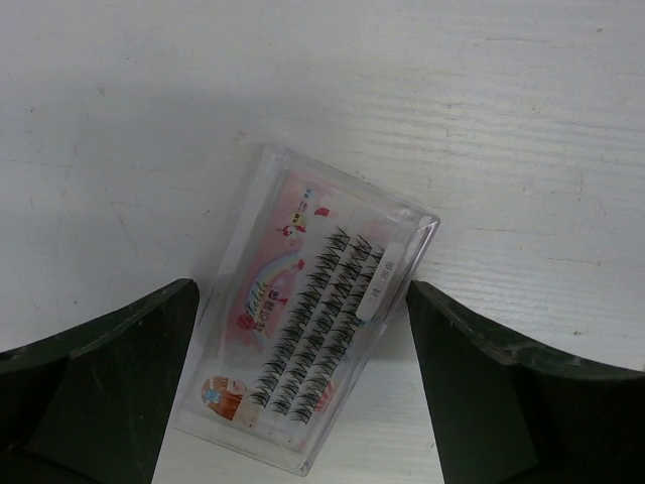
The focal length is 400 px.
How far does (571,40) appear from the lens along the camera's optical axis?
0.130m

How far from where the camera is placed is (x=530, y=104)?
0.445 ft

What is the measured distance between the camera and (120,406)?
0.095 metres

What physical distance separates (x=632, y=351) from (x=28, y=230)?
0.242 meters

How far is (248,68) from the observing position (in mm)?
135

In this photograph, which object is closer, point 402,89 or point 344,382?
point 402,89

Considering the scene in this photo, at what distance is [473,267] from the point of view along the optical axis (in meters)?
0.150

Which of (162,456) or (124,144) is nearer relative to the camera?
(124,144)

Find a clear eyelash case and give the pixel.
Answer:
(312,348)

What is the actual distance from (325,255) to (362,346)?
0.040m

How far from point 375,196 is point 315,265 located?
1.34 inches

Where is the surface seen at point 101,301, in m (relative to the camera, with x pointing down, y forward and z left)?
(0.022, 0.157, 0.085)

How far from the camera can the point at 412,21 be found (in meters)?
0.130

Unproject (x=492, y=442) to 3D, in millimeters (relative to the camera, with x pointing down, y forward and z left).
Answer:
(40, 79, -36)

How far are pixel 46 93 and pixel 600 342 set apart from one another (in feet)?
0.751

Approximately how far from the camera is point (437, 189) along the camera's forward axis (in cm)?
14.3

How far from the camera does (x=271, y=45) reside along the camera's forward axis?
133 mm

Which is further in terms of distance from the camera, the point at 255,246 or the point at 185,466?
the point at 185,466
